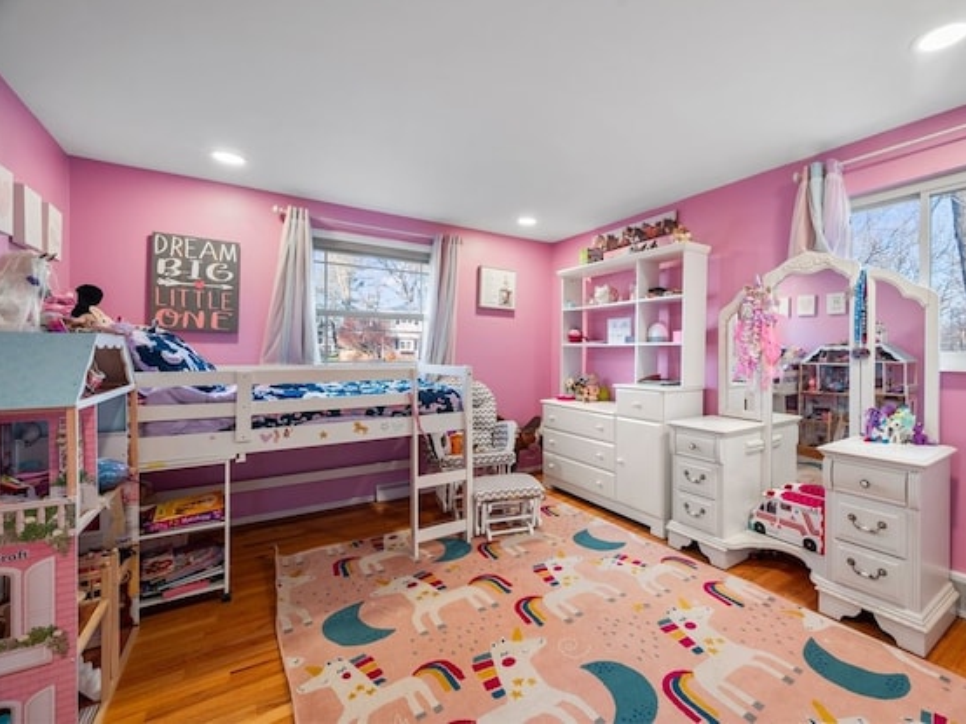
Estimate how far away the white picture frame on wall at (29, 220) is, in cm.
209.2
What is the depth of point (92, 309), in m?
1.957
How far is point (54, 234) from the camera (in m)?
2.395
